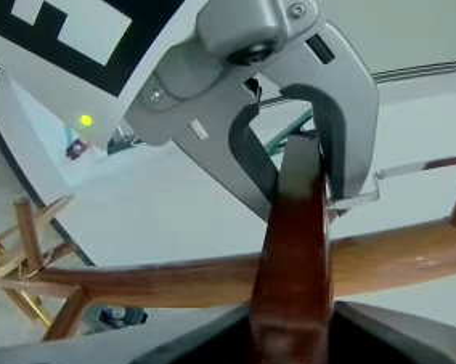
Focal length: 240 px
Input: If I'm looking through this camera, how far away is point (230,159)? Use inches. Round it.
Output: Roughly 5 in from the viewpoint.
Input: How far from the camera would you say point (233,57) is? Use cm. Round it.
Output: About 8 cm from the camera.
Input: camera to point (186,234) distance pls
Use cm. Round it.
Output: Approximately 94 cm.
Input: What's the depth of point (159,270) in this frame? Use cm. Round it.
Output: Somewhere near 17 cm.
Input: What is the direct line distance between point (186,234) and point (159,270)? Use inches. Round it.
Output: The distance is about 31 in.
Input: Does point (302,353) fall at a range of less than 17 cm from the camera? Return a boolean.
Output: true
